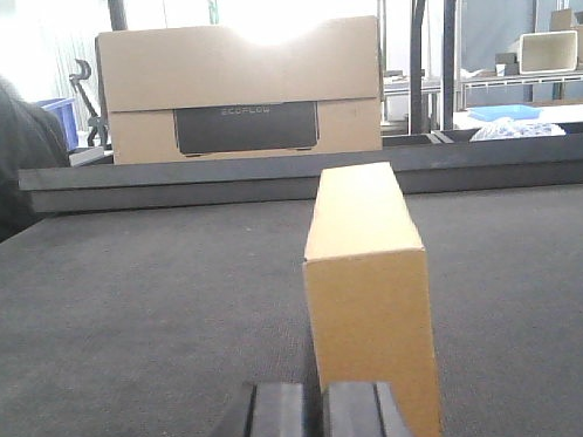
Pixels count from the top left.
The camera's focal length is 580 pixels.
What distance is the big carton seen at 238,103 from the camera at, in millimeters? 972 mm
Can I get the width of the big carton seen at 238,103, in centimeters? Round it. 20 cm
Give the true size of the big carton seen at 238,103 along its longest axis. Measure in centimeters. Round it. 46 cm
